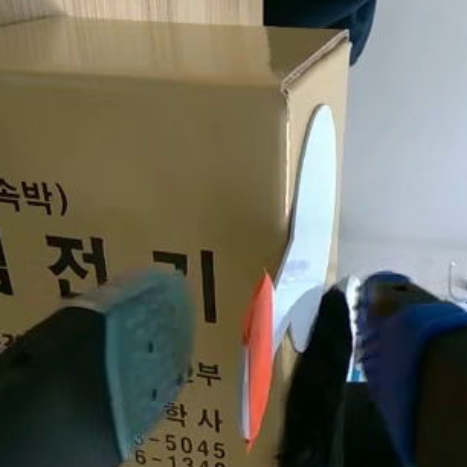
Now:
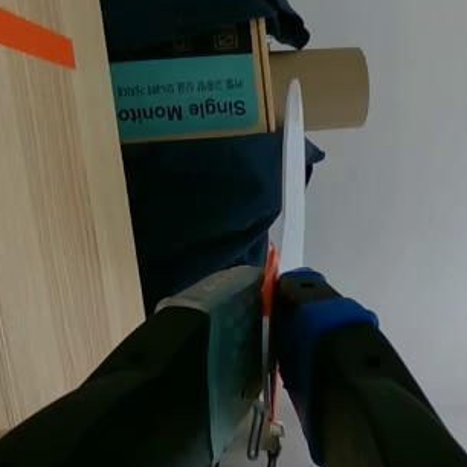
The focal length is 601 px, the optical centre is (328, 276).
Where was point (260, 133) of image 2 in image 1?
out of view
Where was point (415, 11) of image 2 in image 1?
out of view
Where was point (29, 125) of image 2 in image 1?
out of view
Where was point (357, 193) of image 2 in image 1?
out of view
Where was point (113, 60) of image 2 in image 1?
out of view
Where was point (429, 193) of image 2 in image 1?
out of view
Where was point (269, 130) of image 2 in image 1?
out of view
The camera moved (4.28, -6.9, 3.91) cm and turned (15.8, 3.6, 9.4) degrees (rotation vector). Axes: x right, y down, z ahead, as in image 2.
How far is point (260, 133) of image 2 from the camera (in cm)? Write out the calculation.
In image 1: out of view, so can't triangulate
Estimated depth: about 53.4 cm
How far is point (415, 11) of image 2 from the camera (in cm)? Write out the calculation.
In image 1: out of view, so can't triangulate
Estimated depth: about 102.5 cm
